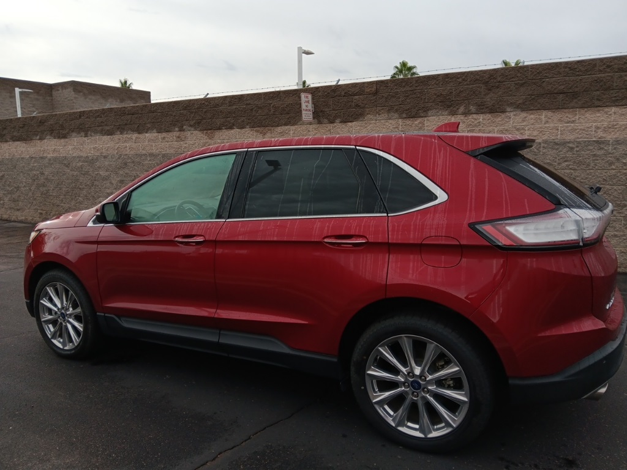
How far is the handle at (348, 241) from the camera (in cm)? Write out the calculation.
Edges: (322, 240), (368, 241)
Real size ≈ 24.1 cm
Size in pixels = √((368 − 322)² + (241 − 240)²) = 46 px
Focal length ≈ 470 px
Depth = focal length × real size ÷ size in pixels = 470 × 24.1 ÷ 46 = 246.2 cm
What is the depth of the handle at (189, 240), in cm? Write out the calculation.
Edges: (174, 240), (205, 240)
Real size ≈ 19.9 cm
Size in pixels = 205 − 174 = 31 px
Depth = focal length × real size ÷ size in pixels = 470 × 19.9 ÷ 31 = 301.7 cm
